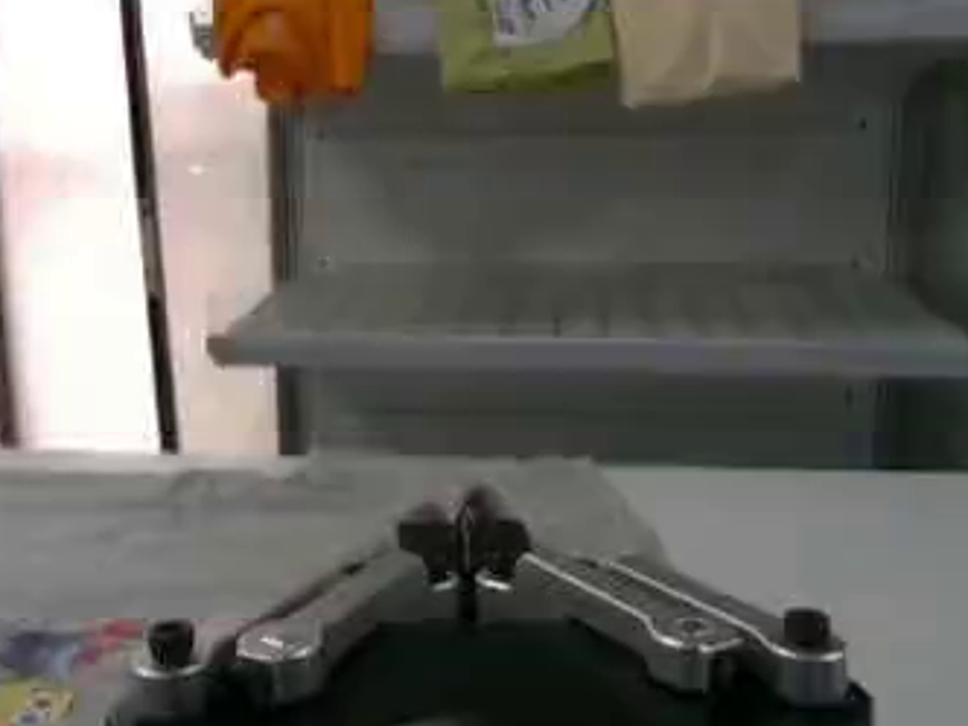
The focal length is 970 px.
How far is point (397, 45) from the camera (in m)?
1.087
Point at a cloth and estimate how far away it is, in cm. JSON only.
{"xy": [704, 1], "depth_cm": 101.6}
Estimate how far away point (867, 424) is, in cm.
141.7
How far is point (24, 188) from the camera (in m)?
1.850
